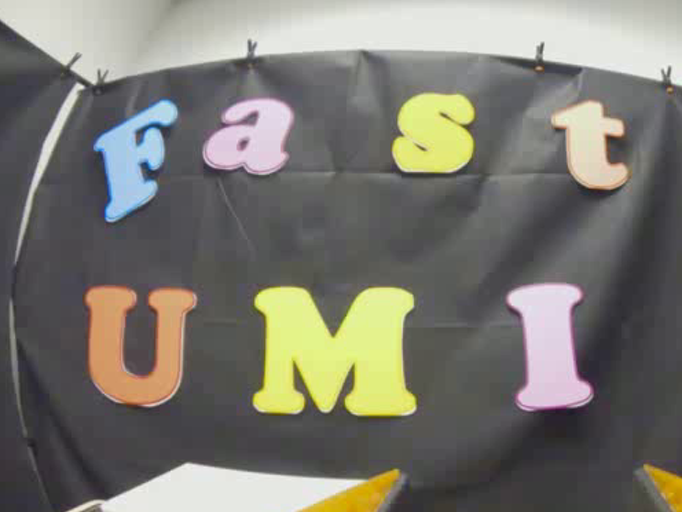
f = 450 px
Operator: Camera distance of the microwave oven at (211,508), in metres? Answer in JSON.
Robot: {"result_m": 0.544}
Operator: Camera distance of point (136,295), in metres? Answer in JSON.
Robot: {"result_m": 0.979}
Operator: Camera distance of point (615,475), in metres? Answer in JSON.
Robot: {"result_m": 0.673}
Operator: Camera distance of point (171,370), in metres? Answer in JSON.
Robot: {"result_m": 0.937}
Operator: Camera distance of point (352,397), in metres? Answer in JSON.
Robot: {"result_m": 0.872}
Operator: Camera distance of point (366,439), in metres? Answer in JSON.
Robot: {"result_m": 0.842}
